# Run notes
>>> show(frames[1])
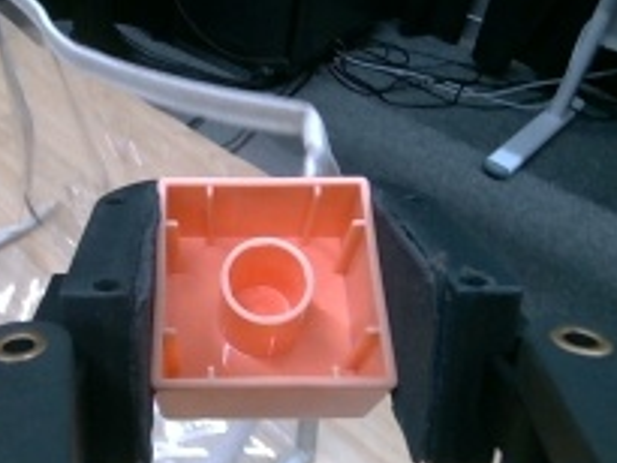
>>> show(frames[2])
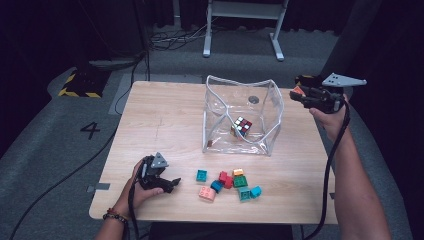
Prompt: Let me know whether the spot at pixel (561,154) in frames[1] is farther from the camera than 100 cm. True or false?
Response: true

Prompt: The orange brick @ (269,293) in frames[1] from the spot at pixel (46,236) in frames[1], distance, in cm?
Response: 36.9

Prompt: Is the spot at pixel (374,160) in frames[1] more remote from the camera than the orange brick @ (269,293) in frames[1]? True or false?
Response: true

